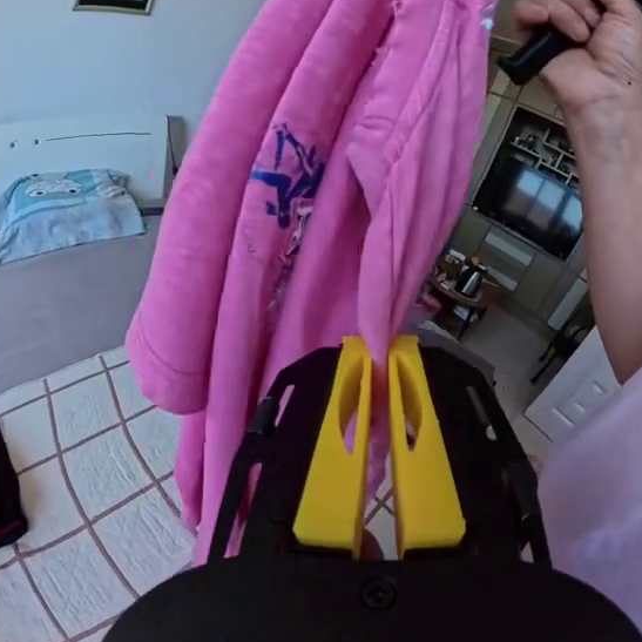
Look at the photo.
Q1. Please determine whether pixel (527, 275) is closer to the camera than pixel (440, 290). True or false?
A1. False

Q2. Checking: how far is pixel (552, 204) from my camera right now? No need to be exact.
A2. 12 feet

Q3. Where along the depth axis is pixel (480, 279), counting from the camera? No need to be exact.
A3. 10 feet

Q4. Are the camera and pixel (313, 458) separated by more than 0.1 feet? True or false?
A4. True

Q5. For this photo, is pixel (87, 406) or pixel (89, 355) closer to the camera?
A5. Pixel (87, 406)

